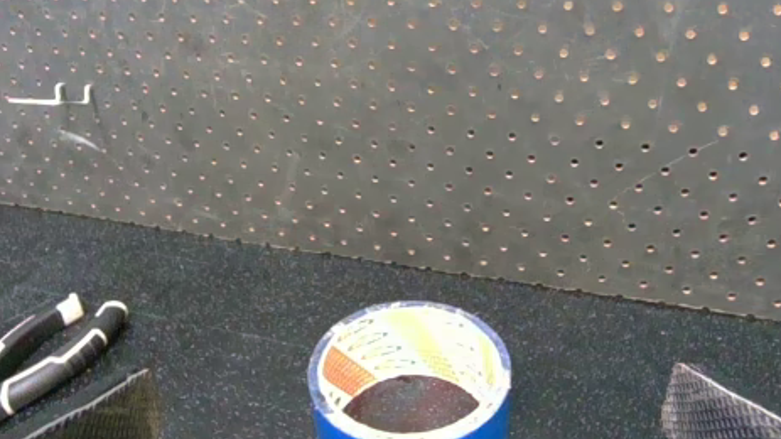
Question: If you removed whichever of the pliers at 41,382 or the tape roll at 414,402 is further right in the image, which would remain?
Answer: The pliers

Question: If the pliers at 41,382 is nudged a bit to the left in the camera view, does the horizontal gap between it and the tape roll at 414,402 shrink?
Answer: No

